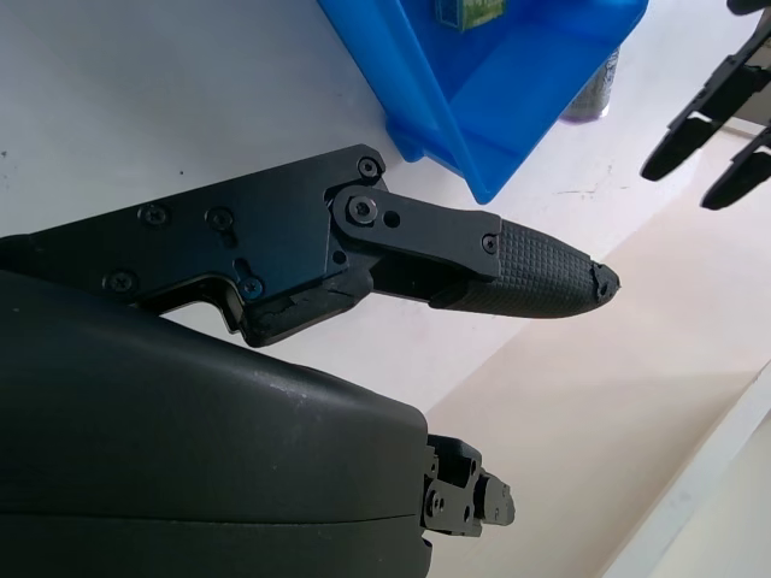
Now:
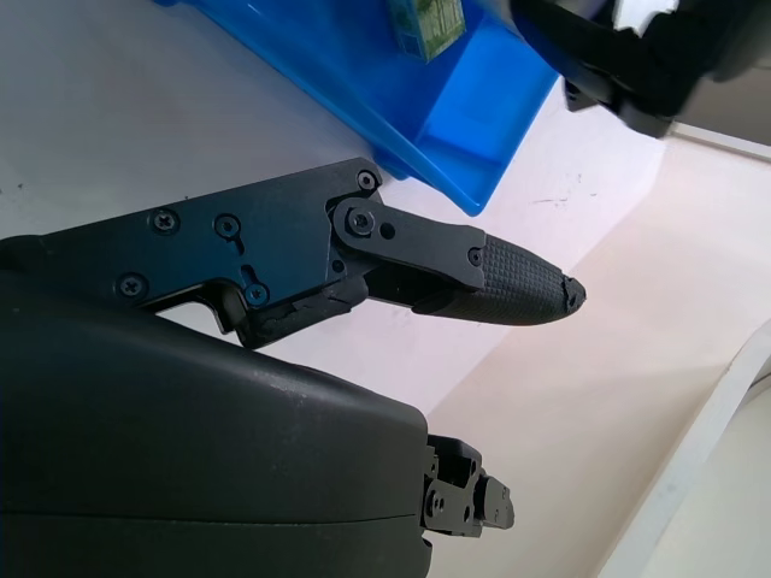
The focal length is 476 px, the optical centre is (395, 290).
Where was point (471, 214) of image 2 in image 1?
[481, 202]
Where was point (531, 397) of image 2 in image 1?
[547, 393]
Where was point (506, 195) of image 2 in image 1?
[529, 185]
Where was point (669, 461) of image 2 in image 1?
[684, 469]
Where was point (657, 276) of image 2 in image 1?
[688, 276]
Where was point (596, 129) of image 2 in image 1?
[631, 119]
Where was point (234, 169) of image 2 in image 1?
[238, 145]
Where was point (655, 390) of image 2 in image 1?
[677, 395]
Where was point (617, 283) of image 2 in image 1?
[645, 281]
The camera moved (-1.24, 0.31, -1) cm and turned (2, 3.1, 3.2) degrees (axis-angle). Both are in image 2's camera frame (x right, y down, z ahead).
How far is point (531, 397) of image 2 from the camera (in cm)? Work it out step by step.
Match in image 1: (547, 393)
Lens distortion: small
Without the rotation = (547, 393) rotated by (-2, -3.1, -3.2) degrees = (526, 401)
Shift in x = 526 - 531 = -5 px, too small to triangulate
Estimated depth ≈ 86.9 cm
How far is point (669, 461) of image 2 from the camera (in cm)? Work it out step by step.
Match in image 1: (684, 469)
Lens distortion: small
Without the rotation = (684, 469) rotated by (-2, -3.1, -3.2) degrees = (663, 467)
Shift in x = 663 - 669 = -6 px, too small to triangulate
Estimated depth ≈ 62.3 cm
